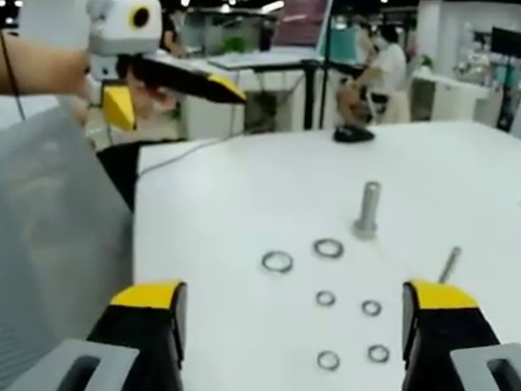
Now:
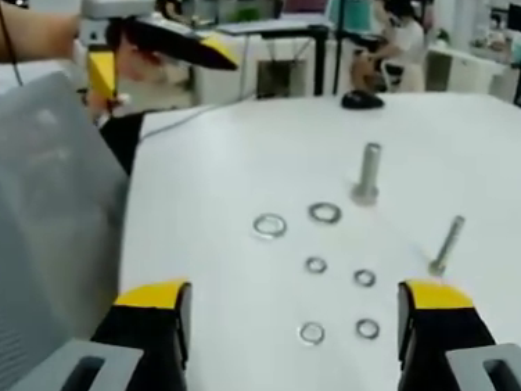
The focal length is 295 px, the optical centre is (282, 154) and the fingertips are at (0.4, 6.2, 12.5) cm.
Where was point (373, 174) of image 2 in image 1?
[372, 210]
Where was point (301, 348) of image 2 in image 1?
[313, 375]
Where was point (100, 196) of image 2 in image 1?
[106, 231]
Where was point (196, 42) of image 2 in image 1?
[203, 78]
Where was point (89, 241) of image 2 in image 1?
[99, 277]
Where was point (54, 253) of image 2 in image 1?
[66, 288]
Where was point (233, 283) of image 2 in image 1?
[247, 318]
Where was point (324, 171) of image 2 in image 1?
[324, 207]
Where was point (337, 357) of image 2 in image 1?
[348, 381]
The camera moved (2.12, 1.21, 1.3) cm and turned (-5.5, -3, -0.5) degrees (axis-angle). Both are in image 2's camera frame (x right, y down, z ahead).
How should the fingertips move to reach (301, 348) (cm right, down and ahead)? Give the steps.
Same point in image 1: (313, 375)
Lens distortion: too large to triangulate
Depth ~ 16.3 cm
Right of the camera ~ 1.2 cm
Down from the camera ~ 12.8 cm
From the fingertips = (right, down, depth) - fingertips = (1.2, 12.8, 16.3) - (0.4, 6.2, 12.5) = (0.8, 6.6, 3.8) cm
Is that point where the fingertips would close? no
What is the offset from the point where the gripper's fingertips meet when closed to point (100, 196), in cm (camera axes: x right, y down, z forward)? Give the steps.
Same point in image 1: (106, 231)
Lens distortion: noticeable, but triangulation still works here
With the camera's turn undone = (106, 231) rotated by (5.5, 3, 0.5) degrees = (129, 198)
Disparity in x = 129 - 100 = 29 px
Pixels from centre = 129 - 282 = -153 px
Depth = (focal length * move right - pixels from centre * move ahead) / disparity = (295 * 2.12 - (-153) * 1.3) / 29 = (625.4 - (-198.9)) / 29 = 824.3 / 29 = 28.4 cm
Right of the camera ~ -20.6 cm
Down from the camera ~ 4.7 cm
From the fingertips = (right, down, depth) - fingertips = (-20.6, 4.7, 28.4) - (0.4, 6.2, 12.5) = (-21.0, -1.5, 15.9) cm
Is that point where the fingertips would close? no
